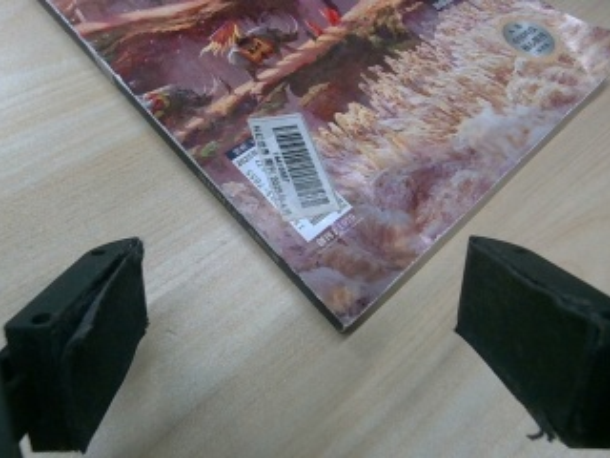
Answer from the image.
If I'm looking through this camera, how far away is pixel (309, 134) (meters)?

Roughly 0.143 m from the viewpoint.

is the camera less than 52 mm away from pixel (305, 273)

No.

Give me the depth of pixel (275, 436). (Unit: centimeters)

About 10.1 cm.

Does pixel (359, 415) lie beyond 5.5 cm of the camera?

Yes.

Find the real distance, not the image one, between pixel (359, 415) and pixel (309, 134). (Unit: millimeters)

Just about 89 mm.

